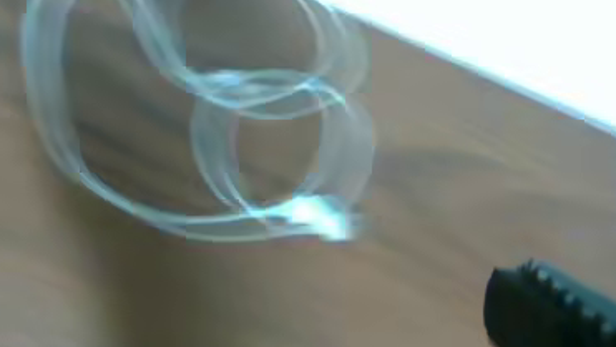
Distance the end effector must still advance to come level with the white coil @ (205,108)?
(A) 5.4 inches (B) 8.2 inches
B
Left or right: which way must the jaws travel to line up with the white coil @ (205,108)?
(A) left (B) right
A
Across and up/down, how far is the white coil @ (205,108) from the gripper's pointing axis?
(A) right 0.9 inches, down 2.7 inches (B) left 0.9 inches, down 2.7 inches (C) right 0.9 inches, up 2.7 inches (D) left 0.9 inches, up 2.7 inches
B
